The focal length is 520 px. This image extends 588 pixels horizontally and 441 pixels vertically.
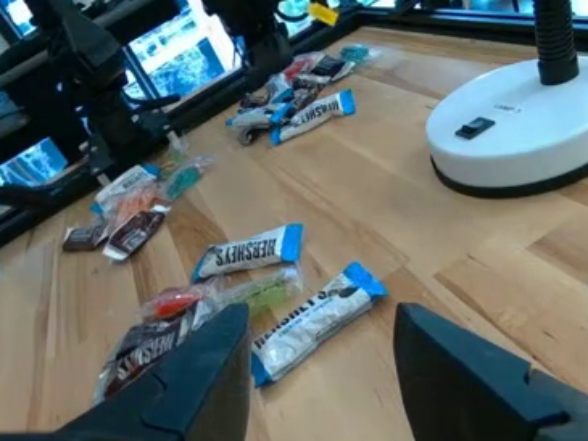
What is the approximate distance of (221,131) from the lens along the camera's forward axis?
660 millimetres

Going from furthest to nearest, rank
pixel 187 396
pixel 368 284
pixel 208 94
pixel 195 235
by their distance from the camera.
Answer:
pixel 208 94 → pixel 195 235 → pixel 368 284 → pixel 187 396

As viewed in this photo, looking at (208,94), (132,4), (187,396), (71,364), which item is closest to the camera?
(187,396)

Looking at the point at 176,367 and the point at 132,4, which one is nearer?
the point at 176,367

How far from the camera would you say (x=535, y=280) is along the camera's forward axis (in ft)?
0.886

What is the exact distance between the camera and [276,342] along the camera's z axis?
0.293 metres

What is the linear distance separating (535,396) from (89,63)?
0.655 meters

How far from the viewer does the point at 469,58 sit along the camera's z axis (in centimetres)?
51.6

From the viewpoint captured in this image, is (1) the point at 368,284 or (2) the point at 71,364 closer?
(1) the point at 368,284

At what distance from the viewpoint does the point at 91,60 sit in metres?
0.621

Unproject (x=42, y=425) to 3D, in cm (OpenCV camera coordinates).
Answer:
(-17.2, 14.1, 34.6)

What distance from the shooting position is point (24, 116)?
108.3cm

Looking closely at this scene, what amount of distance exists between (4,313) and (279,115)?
0.353 m

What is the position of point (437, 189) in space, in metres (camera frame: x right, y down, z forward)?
(0.100, -0.022, 0.369)

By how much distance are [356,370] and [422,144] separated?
0.222 meters

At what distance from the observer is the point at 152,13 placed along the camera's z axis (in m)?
1.106

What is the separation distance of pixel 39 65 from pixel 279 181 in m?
0.797

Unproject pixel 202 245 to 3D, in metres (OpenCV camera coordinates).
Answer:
(-0.080, 0.022, 0.449)

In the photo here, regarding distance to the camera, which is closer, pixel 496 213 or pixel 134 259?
pixel 496 213

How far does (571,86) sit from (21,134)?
1074 millimetres

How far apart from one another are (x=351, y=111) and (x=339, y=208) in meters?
0.164

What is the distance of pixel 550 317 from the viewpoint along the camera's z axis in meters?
0.248

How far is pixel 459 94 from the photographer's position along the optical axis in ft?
1.299
